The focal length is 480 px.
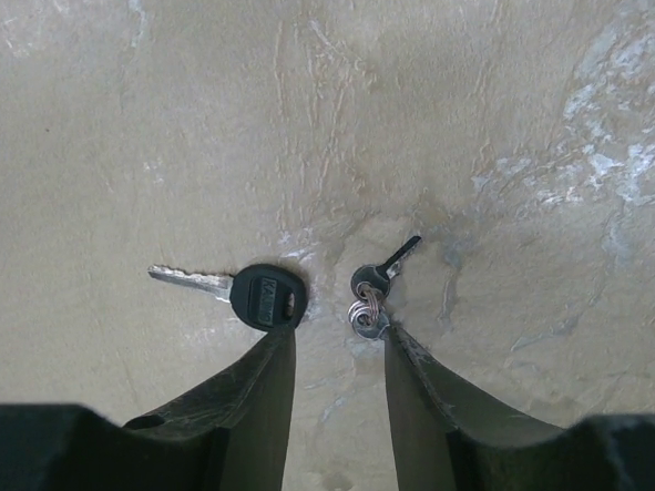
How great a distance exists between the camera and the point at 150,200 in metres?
0.182

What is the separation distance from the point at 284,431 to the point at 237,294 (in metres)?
0.069

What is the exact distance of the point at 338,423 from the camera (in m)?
0.201

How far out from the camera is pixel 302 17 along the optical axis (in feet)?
0.502

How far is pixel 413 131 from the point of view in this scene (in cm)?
15.8

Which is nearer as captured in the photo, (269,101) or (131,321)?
(269,101)

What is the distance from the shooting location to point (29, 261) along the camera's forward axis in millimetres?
200

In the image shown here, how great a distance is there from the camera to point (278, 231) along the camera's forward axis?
0.582 feet

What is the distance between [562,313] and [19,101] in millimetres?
211

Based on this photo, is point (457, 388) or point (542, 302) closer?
point (457, 388)

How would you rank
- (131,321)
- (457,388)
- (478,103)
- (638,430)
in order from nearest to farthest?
(638,430) < (457,388) < (478,103) < (131,321)

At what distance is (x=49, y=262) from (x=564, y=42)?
20.4 centimetres

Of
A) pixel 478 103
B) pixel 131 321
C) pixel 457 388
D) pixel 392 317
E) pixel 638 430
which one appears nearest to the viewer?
pixel 638 430

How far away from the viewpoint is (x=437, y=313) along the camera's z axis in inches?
6.96

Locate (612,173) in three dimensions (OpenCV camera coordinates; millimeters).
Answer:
(92, -23, 151)

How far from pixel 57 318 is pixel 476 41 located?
0.196 m

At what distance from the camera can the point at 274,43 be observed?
0.515 ft

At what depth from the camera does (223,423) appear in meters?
0.071

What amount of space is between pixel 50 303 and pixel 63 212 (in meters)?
0.043

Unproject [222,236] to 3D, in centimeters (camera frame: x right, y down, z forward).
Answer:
(-3.9, -0.3, 18.2)

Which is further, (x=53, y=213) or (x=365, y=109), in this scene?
(x=53, y=213)

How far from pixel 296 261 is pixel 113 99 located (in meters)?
0.086

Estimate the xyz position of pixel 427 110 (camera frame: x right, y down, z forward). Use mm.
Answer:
(32, -44, 155)
